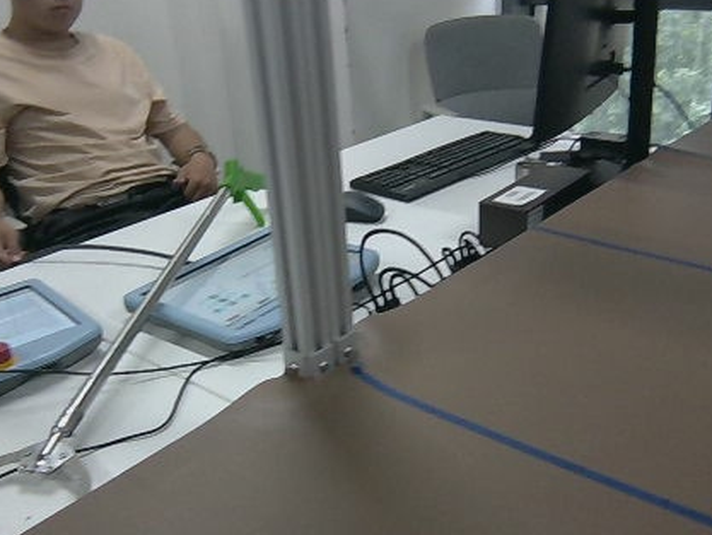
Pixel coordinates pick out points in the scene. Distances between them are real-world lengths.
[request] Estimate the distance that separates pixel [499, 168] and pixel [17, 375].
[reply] Estimated: 39 in.
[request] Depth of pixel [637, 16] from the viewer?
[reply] I'd estimate 51 in.
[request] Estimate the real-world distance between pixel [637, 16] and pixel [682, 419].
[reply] 35 in
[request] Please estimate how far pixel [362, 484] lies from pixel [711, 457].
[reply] About 10 in.
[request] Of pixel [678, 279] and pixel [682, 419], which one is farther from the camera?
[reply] Pixel [678, 279] is deeper.
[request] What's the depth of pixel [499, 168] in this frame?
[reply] Approximately 61 in.
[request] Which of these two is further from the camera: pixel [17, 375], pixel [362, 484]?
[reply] Pixel [17, 375] lies farther out.
